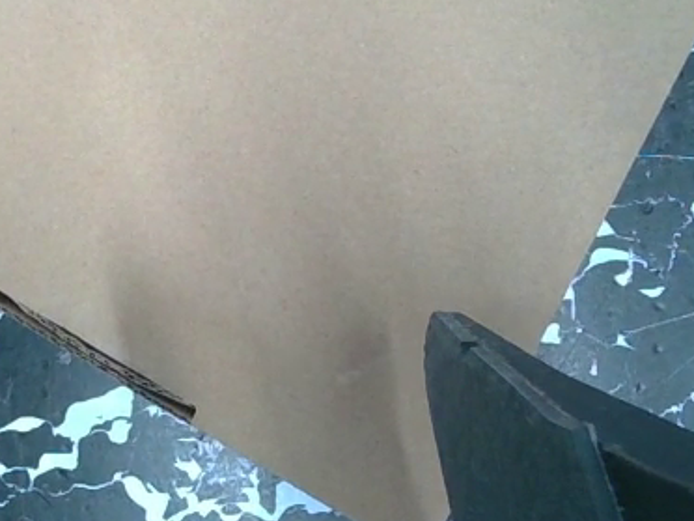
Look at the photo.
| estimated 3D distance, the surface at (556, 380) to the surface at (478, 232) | 7.9 centimeters |
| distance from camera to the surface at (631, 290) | 24.0 centimeters |
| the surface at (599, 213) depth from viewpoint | 18.5 centimeters |
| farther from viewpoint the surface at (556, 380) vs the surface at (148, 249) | the surface at (148, 249) |
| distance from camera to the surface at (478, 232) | 18.7 centimeters |
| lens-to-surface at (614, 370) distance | 24.0 centimeters |
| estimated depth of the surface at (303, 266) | 18.9 centimeters |
